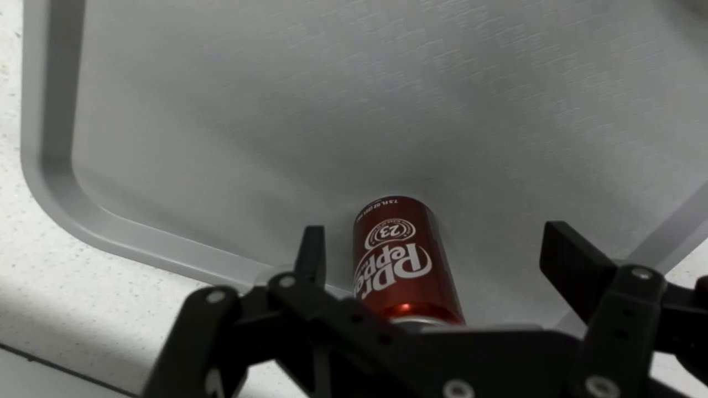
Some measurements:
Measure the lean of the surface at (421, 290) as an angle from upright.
around 2°
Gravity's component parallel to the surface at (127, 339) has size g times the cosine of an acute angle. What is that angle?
around 90°
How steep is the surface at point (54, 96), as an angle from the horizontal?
around 65°
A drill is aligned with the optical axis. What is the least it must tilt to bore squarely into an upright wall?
around 59°
